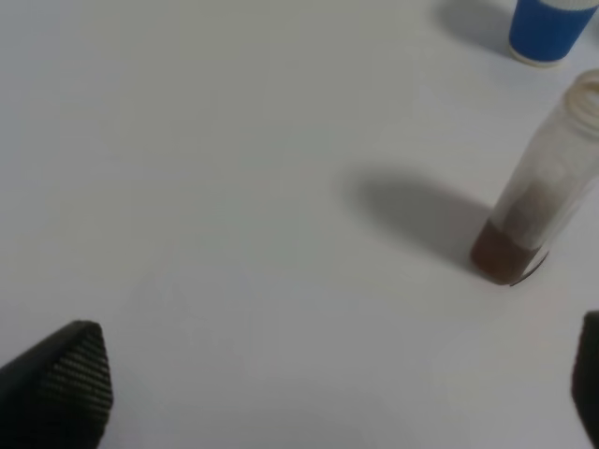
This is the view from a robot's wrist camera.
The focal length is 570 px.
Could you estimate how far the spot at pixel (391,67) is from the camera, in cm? 52.8 cm.
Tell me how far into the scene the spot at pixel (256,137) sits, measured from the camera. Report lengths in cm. 46.5 cm.
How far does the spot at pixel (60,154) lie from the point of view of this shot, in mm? 445 mm.
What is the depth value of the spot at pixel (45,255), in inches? 15.1 in.
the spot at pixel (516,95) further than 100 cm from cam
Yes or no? No.
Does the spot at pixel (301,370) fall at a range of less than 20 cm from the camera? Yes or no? No.
